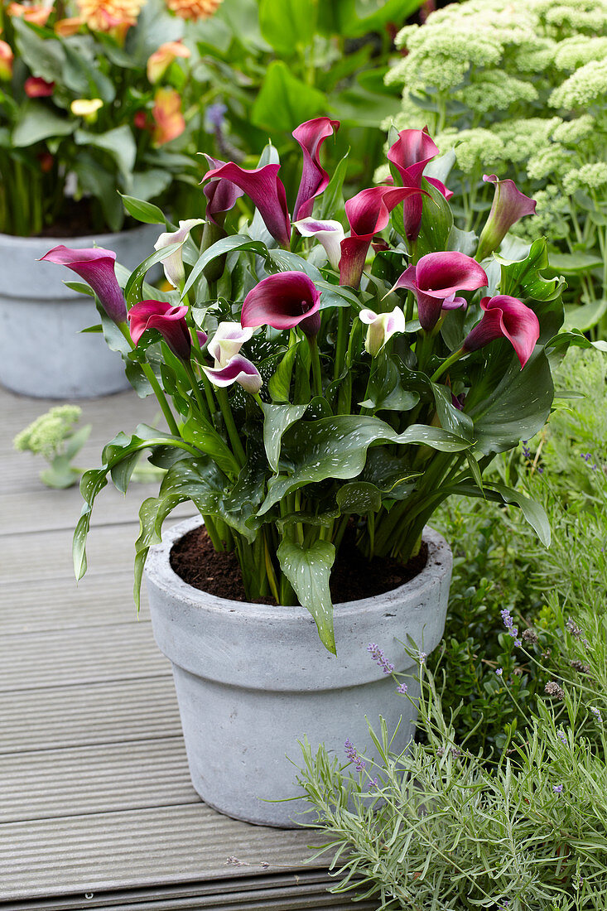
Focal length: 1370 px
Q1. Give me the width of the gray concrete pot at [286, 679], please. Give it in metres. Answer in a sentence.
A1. In reality, the gray concrete pot at [286, 679] is 0.286 metres wide.

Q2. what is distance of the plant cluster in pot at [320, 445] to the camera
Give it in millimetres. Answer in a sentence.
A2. Measured from the camera, the plant cluster in pot at [320, 445] is 1202 millimetres away.

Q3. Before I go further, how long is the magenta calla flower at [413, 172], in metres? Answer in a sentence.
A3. Judging from the image, the magenta calla flower at [413, 172] is about 0.100 metres long.

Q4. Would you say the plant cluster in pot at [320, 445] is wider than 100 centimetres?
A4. No

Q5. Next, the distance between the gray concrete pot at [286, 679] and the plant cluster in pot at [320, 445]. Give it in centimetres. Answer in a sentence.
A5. The distance of the gray concrete pot at [286, 679] from the plant cluster in pot at [320, 445] is about 21.6 centimetres.

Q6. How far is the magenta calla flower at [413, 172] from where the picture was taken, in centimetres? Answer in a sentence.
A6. Relative to the camera, the magenta calla flower at [413, 172] sits at a depth of 119.3 centimetres.

